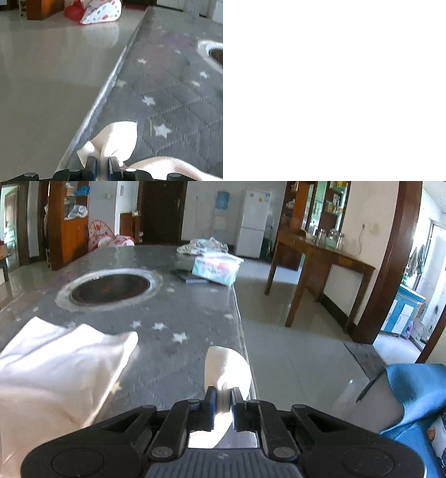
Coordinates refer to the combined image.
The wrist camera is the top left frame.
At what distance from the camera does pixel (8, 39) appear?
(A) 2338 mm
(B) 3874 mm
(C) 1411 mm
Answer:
(A) 2338 mm
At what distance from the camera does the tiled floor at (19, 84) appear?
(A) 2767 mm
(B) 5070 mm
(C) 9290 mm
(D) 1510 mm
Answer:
(D) 1510 mm
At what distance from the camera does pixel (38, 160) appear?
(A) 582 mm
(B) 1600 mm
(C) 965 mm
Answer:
(C) 965 mm
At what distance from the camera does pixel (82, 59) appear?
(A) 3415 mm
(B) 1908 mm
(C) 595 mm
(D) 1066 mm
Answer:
(B) 1908 mm
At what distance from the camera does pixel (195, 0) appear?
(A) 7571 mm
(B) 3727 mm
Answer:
(B) 3727 mm
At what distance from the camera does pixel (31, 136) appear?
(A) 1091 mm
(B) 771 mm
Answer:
(A) 1091 mm
